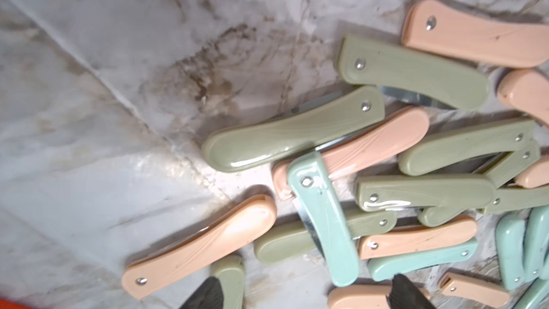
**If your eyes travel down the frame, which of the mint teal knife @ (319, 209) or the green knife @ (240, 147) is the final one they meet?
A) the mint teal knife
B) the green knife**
A)

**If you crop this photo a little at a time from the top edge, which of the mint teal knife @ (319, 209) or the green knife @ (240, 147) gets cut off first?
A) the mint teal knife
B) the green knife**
B)

